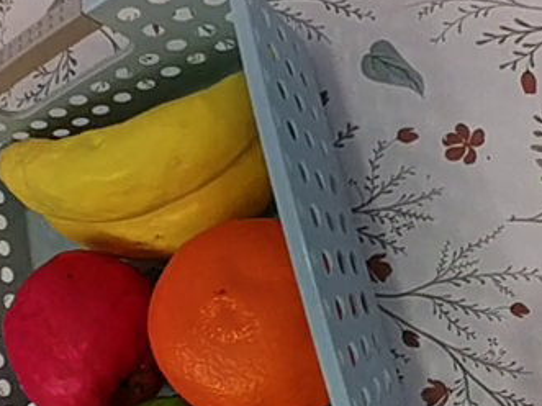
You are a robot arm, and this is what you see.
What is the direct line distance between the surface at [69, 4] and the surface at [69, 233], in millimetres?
A string stretched from the surface at [69, 4] to the surface at [69, 233] would measure 102 millimetres.
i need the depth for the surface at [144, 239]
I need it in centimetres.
The z-distance from the camera to the surface at [144, 239] is 22.5 centimetres.
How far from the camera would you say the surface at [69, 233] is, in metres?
The camera sees the surface at [69, 233] at a depth of 0.246 metres.
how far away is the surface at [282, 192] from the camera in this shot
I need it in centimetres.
The estimated depth of the surface at [282, 192] from the camera is 14.8 centimetres.
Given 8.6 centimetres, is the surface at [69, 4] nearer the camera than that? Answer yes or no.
no
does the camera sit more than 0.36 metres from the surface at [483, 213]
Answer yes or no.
no
